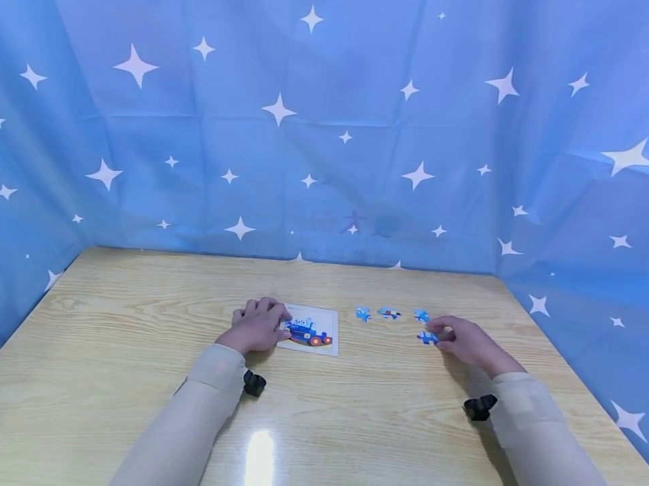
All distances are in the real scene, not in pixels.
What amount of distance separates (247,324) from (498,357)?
38.6cm

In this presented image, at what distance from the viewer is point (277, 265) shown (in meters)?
0.728

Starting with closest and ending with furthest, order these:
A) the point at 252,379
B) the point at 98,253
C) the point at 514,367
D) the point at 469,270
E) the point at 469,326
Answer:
the point at 252,379, the point at 514,367, the point at 469,326, the point at 98,253, the point at 469,270

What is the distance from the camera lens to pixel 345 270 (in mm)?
763

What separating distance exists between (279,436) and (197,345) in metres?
0.207

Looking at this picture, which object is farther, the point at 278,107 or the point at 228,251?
the point at 228,251

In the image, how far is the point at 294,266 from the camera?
735 millimetres

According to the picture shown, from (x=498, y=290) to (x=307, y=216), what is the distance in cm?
48.3

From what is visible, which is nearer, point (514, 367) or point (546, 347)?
point (514, 367)

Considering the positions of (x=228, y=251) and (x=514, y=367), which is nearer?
(x=514, y=367)

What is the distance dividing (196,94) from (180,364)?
502 millimetres

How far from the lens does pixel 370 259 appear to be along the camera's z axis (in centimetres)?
78.1

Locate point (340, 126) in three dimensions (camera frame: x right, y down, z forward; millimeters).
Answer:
(27, -231, 579)

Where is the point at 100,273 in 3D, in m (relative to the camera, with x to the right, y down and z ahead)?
(-0.465, 0.070, 0.608)

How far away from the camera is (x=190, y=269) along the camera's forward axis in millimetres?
663

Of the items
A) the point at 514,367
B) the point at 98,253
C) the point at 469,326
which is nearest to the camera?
the point at 514,367

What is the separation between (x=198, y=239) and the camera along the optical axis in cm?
68.0

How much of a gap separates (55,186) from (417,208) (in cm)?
70.3

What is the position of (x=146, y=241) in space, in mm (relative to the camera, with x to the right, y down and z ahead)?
(-398, -4, 669)

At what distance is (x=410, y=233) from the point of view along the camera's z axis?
752mm

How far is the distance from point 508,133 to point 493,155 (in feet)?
0.236

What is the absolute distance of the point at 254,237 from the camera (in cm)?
70.1

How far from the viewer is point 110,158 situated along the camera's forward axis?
512mm
